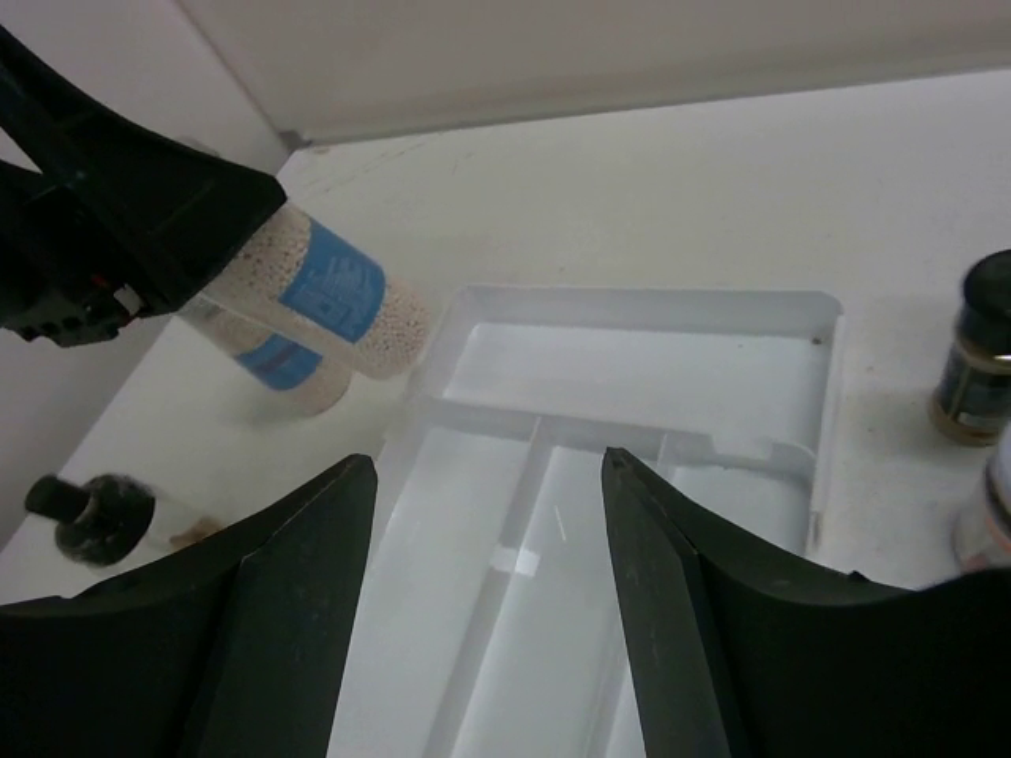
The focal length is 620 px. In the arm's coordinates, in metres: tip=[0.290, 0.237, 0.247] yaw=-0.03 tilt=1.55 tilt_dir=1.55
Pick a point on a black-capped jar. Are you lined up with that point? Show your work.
Black-capped jar: pixel (970, 403)
Spot straight below the gripper: (670, 676)
Offset right in the picture ≈ 0.168 m
Offset up in the picture ≈ 0.097 m
Picture right, in the arm's axes = (cos(yaw), sin(yaw)) = (cos(-0.03), sin(-0.03)) = (1.000, -0.030)
Picture up, in the arm's axes = (-sin(yaw), cos(yaw)) = (0.030, 1.000)
Move = offset right * picture right + offset up * picture up = 0.168 * (1.000, -0.030) + 0.097 * (0.030, 1.000) = (0.171, 0.092) m
New position = tip + move = (0.290, 0.237) + (0.171, 0.092) = (0.461, 0.329) m
Length of the move = sqrt(0.171^2 + 0.092^2) = 0.194 m
Lined up (within 0.02 m)? 0.194 >= 0.02, so no
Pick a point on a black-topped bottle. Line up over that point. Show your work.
Black-topped bottle: pixel (117, 521)
Spot straight below the gripper: (670, 676)
Offset right in the picture ≈ -0.307 m
Offset up in the picture ≈ 0.096 m
Picture right, in the arm's axes = (cos(yaw), sin(yaw)) = (cos(-0.03), sin(-0.03)) = (1.000, -0.030)
Picture up, in the arm's axes = (-sin(yaw), cos(yaw)) = (0.030, 1.000)
Move = offset right * picture right + offset up * picture up = -0.307 * (1.000, -0.030) + 0.096 * (0.030, 1.000) = (-0.304, 0.105) m
New position = tip + move = (0.290, 0.237) + (-0.304, 0.105) = (-0.014, 0.342) m
Length of the move = sqrt((-0.304)^2 + 0.105^2) = 0.322 m
Lined up before moving (within 0.02 m)? 0.322 >= 0.02, so no
